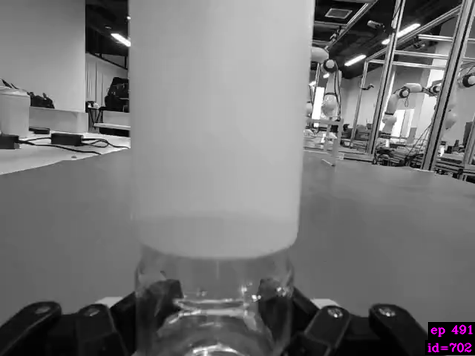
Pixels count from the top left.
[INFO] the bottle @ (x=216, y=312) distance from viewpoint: 9.2 cm
